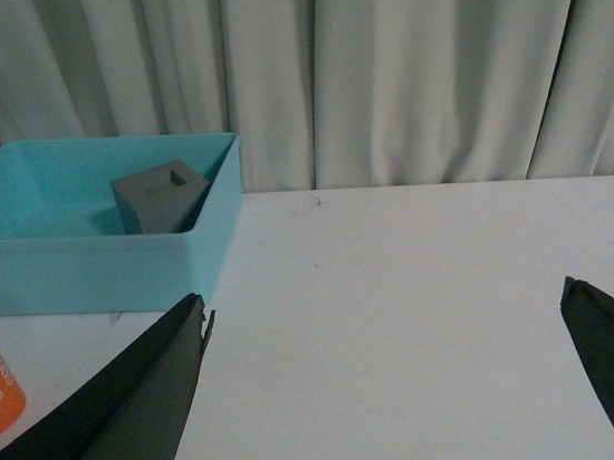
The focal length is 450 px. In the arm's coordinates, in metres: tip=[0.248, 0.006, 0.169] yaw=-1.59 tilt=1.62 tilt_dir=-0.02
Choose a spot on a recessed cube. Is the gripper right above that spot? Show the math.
Recessed cube: at (159, 200)
Spot straight below the gripper: below the image
Offset right in the image ≈ -0.203 m
Offset up in the image ≈ 0.352 m
Image right, in the arm's axes = (cos(yaw), sin(yaw)) = (cos(-1.59), sin(-1.59)) = (-0.019, -1.000)
Image up, in the arm's axes = (-sin(yaw), cos(yaw)) = (1.000, -0.019)
Move = offset right × image right + offset up × image up = -0.203 × (-0.019, -1.000) + 0.352 × (1.000, -0.019) = (0.356, 0.196) m
New position = tip + move = (0.248, 0.006) + (0.356, 0.196) = (0.604, 0.202) m
Distance to move = √(0.356² + 0.196²) = 0.406 m
Lined up (within 0.02 m)? 0.406 ≥ 0.02, so no
